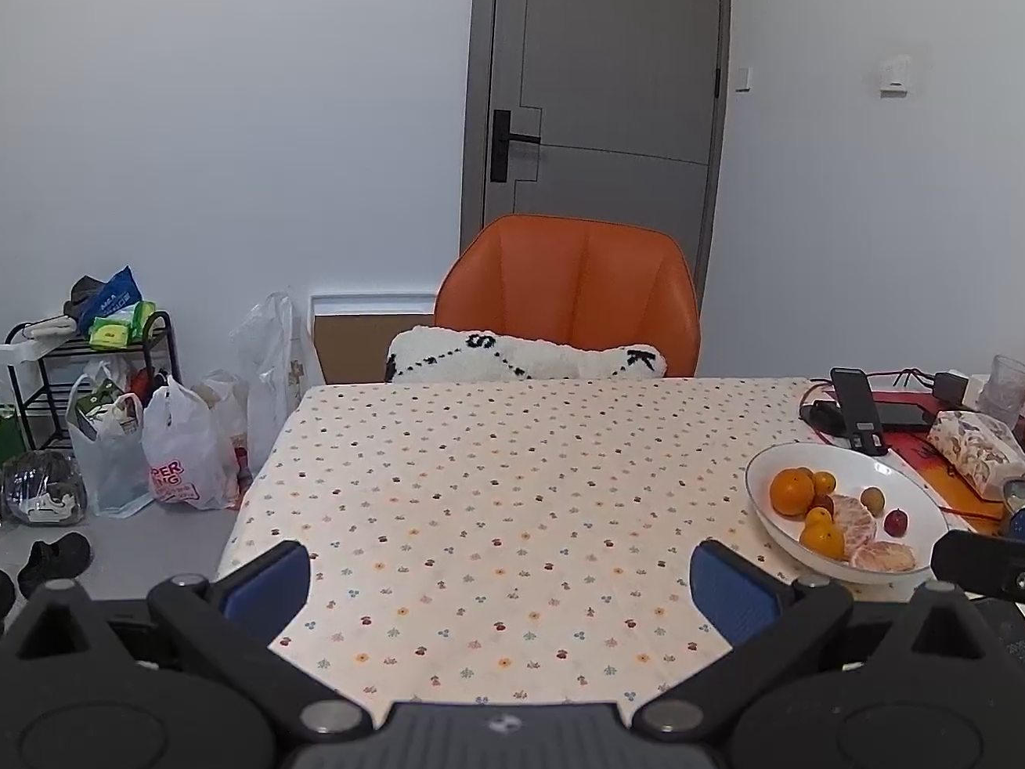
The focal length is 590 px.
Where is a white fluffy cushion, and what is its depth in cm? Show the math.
Location: (525, 357)
Edges: (386, 354), (659, 352)
Span in the image = sqrt((659 - 386)^2 + (354 - 352)^2) = 273 px
True span ≈ 46.6 cm
Depth = focal length * true span / span in the image = 590 * 46.6 / 273 = 100.7 cm
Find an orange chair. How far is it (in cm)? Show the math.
Location: (573, 301)
Edges: (457, 260), (697, 310)
Span in the image = sqrt((697 - 457)^2 + (310 - 260)^2) = 245 px
True span ≈ 44.0 cm
Depth = focal length * true span / span in the image = 590 * 44.0 / 245 = 106.0 cm
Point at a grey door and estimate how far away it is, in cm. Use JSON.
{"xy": [603, 88], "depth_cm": 167.0}
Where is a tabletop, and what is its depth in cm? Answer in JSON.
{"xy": [494, 479], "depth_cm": 53.0}
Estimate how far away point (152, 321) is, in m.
1.61
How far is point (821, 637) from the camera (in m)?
0.07
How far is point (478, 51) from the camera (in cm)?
156.2
